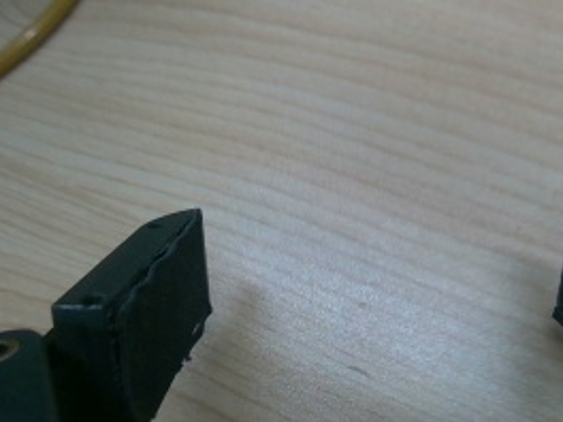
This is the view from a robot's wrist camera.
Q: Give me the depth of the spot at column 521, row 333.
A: Somewhere near 11.0 cm.
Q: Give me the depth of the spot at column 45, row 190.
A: Somewhere near 14.9 cm.
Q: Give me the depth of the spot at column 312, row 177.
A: Somewhere near 13.5 cm.
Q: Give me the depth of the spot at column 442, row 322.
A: Somewhere near 11.4 cm.
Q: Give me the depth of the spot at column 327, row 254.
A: Somewhere near 12.7 cm.
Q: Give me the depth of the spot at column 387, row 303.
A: Somewhere near 11.9 cm.
